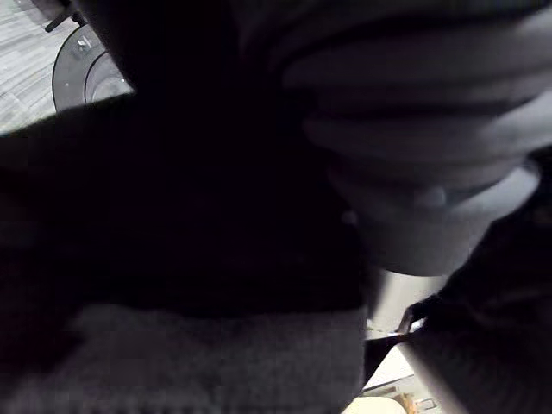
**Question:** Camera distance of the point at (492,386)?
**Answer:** 76mm

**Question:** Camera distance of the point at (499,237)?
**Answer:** 82mm

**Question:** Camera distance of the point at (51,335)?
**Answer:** 96mm

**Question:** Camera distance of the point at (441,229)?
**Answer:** 62mm

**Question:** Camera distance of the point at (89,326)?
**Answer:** 92mm

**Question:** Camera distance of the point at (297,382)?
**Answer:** 76mm

